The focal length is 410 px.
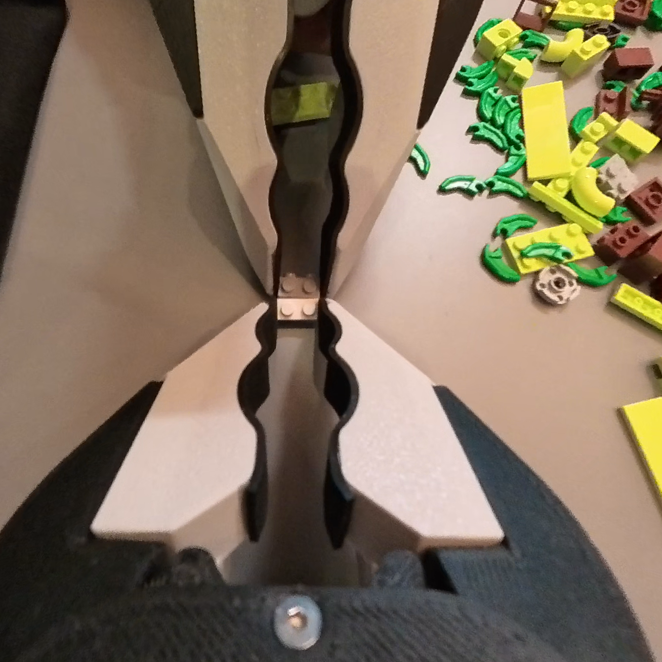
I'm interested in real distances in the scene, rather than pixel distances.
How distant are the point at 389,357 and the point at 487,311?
8.0cm

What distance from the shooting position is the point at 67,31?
19.1cm

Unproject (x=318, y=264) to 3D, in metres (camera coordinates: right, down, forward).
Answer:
(-0.007, -0.026, 0.167)

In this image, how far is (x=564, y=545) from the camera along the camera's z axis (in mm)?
65

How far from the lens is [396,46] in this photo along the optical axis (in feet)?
0.392

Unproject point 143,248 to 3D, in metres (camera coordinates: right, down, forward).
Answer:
(-0.078, -0.033, 0.162)

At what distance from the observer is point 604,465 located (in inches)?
6.07

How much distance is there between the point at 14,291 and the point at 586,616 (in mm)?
193

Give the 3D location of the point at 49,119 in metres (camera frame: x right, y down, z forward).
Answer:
(-0.127, -0.095, 0.176)

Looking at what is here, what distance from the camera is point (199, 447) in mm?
76

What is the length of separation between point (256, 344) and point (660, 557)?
0.512 feet

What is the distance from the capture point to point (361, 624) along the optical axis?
49 millimetres

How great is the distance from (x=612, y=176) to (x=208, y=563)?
8.07 inches

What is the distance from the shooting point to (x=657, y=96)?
198 mm

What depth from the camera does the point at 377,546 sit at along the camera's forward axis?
0.071 metres

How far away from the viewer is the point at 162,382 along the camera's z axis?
9.1 centimetres
